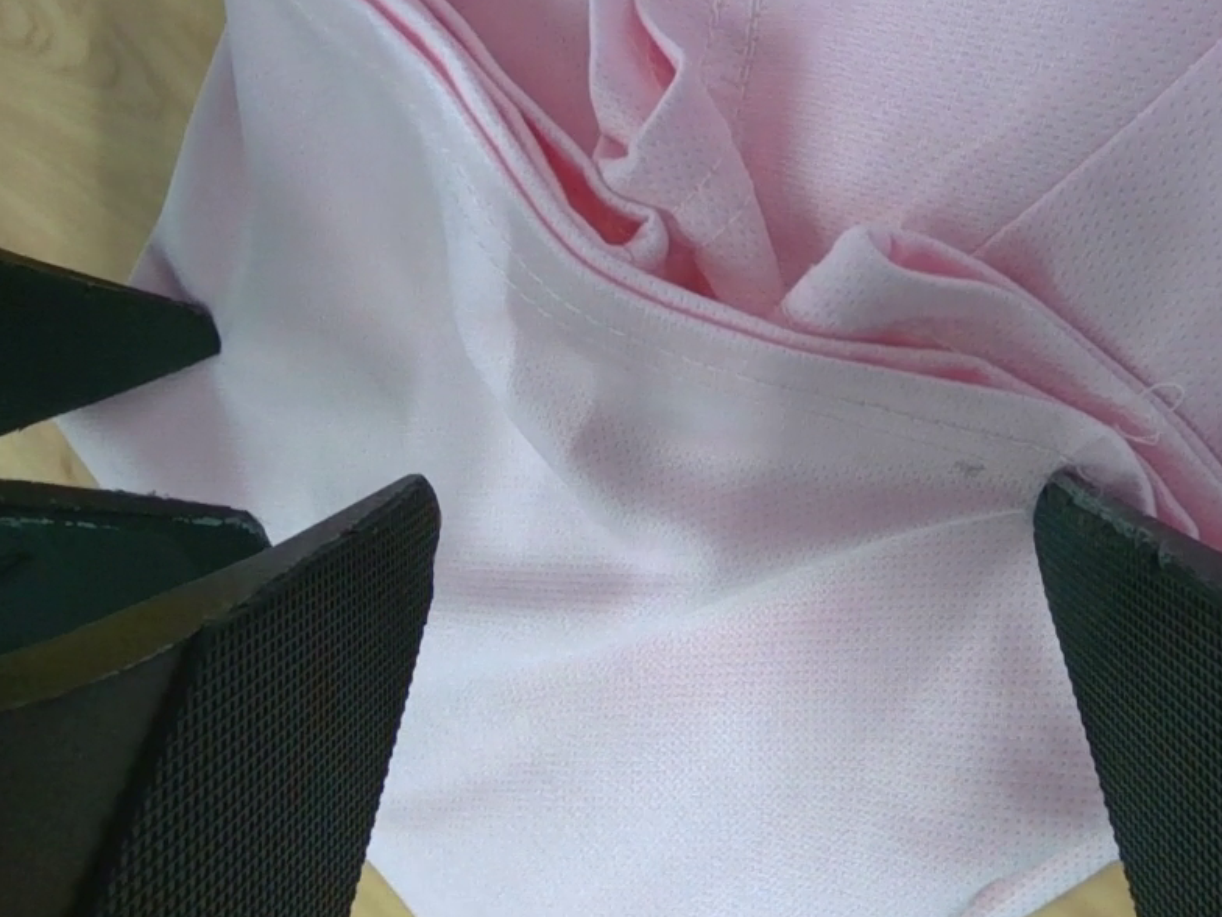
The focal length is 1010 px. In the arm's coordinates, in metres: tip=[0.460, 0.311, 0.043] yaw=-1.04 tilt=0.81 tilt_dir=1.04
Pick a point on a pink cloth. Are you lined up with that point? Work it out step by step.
Pink cloth: at (819, 167)
Spot straight below the gripper: (784, 461)
Offset right in the picture ≈ 0.003 m
Offset up in the picture ≈ 0.046 m
Picture right, in the arm's axes = (cos(yaw), sin(yaw)) = (cos(-1.04), sin(-1.04)) = (0.506, -0.862)
Picture up, in the arm's axes = (-sin(yaw), cos(yaw)) = (0.862, 0.506)
Move = offset right × picture right + offset up × picture up = 0.003 × (0.506, -0.862) + 0.046 × (0.862, 0.506) = (0.041, 0.021) m
Target = tip + move = (0.460, 0.311) + (0.041, 0.021) = (0.501, 0.332) m
Distance to move = √(0.041² + 0.021²) = 0.046 m
Lined up (within 0.02 m)? 0.046 ≥ 0.02, so no
